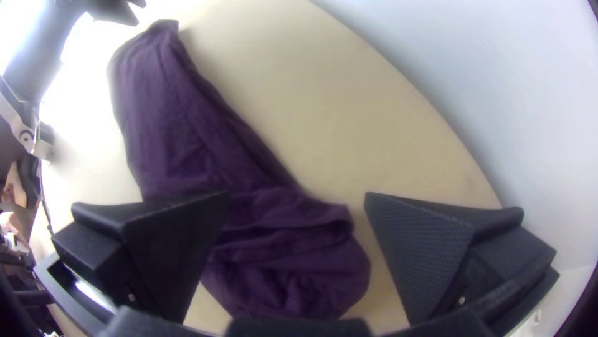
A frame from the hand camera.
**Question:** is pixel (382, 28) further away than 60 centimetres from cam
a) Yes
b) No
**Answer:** b

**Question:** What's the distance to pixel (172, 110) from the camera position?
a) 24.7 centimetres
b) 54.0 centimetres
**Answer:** a

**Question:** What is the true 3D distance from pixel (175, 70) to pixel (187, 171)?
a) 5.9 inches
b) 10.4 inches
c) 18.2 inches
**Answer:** a

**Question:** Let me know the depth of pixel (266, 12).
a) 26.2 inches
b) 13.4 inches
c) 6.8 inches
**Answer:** b

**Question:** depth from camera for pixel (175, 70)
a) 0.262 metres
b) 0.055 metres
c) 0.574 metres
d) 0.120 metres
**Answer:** a

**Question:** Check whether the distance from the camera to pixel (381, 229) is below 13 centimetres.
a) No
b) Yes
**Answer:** b

